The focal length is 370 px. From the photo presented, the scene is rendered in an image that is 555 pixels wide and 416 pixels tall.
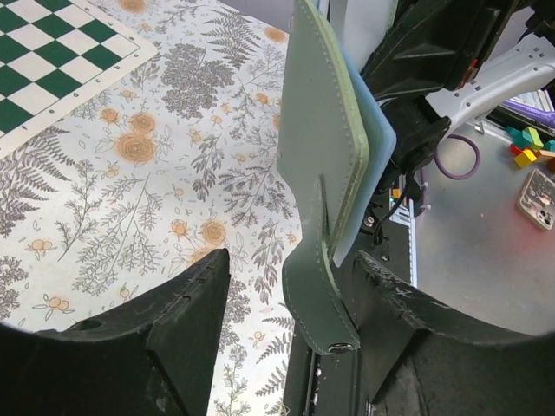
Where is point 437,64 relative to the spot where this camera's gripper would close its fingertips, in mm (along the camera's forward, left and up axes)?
(75, -94, 108)

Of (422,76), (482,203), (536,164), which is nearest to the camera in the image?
(422,76)

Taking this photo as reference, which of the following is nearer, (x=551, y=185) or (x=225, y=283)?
(x=225, y=283)

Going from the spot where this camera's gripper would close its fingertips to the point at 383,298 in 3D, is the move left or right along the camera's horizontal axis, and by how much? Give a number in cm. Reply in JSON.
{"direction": "right", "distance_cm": 2.3}

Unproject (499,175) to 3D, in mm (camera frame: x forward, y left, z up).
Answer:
(691, -426, 62)

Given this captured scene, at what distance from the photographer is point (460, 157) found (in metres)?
0.68

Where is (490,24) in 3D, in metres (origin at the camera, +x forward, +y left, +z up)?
(0.204, -0.120, 0.103)

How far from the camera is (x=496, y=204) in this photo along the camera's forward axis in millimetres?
640

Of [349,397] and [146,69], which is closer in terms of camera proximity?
[349,397]

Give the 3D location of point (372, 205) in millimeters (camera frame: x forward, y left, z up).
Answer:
(519, -134, 3)

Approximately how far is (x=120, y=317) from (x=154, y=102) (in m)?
0.47

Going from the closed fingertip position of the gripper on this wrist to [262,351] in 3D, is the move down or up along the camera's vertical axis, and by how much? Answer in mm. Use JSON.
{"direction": "down", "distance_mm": 127}

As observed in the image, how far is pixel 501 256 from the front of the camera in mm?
577

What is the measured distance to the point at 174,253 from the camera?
0.40 metres

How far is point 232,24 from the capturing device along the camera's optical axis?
0.65m

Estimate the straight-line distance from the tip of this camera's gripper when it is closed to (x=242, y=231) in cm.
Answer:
30.1

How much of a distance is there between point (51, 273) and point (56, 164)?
126 millimetres

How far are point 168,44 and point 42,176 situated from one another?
0.927ft

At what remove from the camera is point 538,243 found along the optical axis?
0.62 meters

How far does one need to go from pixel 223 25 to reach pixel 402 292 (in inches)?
25.30

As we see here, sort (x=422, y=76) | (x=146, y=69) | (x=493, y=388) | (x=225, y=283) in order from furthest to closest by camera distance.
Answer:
1. (x=146, y=69)
2. (x=422, y=76)
3. (x=225, y=283)
4. (x=493, y=388)

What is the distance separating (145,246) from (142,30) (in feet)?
1.15

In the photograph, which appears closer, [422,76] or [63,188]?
[422,76]

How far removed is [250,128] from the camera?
1.757 feet

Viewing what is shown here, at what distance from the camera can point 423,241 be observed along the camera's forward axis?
534 millimetres

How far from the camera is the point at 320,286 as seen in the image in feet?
0.42

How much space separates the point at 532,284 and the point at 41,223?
2.212 feet
